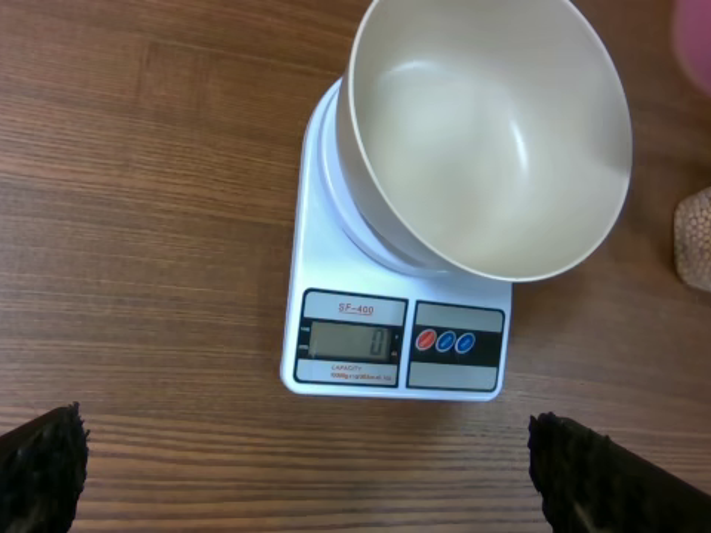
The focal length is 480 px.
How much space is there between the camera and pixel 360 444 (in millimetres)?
302

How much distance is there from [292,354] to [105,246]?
12.2 cm

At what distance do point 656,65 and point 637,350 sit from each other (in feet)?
0.839

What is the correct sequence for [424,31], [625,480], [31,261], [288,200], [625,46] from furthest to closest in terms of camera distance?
[625,46] → [288,200] → [424,31] → [31,261] → [625,480]

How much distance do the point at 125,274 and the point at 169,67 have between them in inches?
5.10

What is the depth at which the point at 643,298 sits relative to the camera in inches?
16.02

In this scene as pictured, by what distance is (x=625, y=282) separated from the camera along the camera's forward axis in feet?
1.318

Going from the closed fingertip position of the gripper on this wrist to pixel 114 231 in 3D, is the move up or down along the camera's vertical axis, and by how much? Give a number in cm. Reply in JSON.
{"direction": "up", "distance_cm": 5.4}

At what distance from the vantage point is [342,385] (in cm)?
28.7

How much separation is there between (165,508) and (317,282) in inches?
5.96

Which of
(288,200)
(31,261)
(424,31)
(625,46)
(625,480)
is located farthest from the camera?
(625,46)

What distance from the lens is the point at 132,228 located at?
0.266 meters

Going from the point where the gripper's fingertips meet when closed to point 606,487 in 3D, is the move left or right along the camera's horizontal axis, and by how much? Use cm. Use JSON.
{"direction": "right", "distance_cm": 4.8}

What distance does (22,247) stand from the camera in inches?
9.60

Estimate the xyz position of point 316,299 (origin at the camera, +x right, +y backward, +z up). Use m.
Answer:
(-0.024, -0.280, -0.019)

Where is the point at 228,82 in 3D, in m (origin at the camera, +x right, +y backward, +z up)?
(-0.080, -0.298, 0.117)

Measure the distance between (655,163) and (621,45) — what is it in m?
0.108

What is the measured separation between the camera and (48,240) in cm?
24.9

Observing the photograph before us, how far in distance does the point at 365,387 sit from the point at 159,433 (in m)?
0.121

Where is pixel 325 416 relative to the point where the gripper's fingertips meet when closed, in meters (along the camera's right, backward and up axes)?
(-0.011, -0.200, -0.059)

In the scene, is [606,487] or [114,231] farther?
[114,231]

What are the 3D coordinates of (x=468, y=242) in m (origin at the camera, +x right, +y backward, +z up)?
(0.068, -0.296, 0.015)

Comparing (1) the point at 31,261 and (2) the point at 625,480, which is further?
(1) the point at 31,261

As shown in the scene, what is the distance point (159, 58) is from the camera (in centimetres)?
28.3

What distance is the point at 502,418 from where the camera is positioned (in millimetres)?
343

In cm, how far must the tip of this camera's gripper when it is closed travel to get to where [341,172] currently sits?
19.8

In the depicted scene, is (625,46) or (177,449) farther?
(625,46)
